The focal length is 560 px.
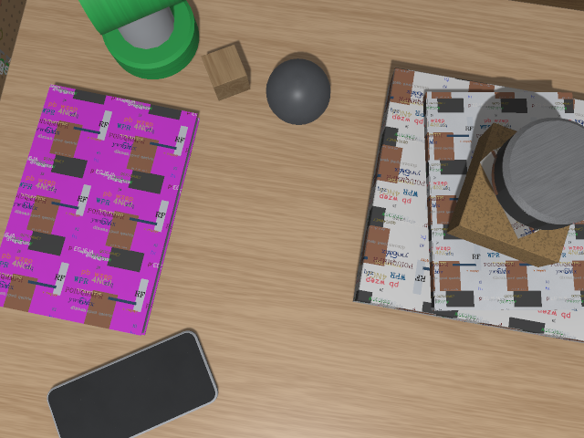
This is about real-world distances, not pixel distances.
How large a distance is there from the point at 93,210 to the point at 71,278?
0.074 m

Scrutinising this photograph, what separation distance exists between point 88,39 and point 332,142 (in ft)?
0.999

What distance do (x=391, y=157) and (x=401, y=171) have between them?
0.017 m

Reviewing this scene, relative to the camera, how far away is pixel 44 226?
23.53 inches

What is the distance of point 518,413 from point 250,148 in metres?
0.399

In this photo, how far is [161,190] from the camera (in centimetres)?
60.1

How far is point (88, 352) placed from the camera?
58.8 cm

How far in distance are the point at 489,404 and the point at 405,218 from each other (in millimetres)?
214

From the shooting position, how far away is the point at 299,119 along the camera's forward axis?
58.4cm

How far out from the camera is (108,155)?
0.610 meters

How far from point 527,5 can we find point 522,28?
30 millimetres

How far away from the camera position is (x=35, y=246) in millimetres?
594

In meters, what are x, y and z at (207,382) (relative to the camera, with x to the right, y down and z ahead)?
(-0.085, 0.166, 0.571)

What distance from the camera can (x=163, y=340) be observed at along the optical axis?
1.906 feet

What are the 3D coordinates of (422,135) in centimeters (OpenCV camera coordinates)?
(13.2, -8.5, 56.2)

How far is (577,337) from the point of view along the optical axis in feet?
1.712

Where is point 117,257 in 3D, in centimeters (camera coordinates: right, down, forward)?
(-18.1, 4.0, 59.0)

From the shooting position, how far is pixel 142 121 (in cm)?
61.5
